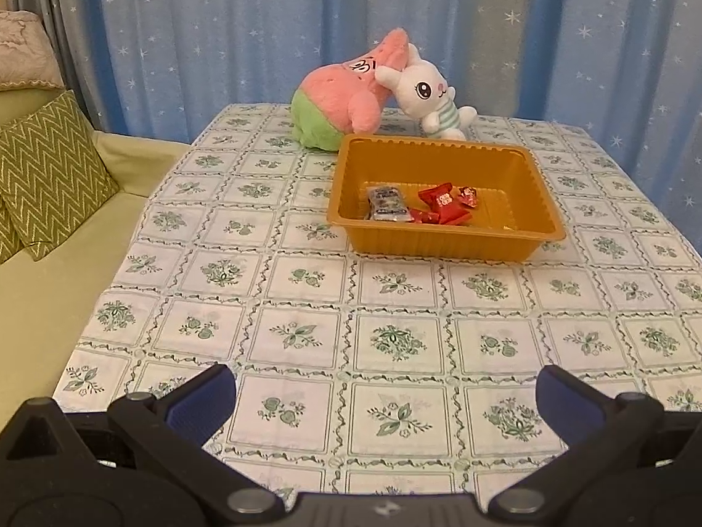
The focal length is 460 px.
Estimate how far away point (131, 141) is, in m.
1.169
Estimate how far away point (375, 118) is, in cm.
66.5
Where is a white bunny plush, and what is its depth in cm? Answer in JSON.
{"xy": [431, 94], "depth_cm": 71.5}
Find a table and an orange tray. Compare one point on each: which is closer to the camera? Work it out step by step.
Table: at (399, 335), depth ~ 44.7 cm
Orange tray: at (449, 240), depth ~ 51.4 cm
Depths: 44.7 < 51.4
Answer: table
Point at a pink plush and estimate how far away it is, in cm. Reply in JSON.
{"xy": [344, 98], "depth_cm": 67.7}
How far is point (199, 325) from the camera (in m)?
0.433
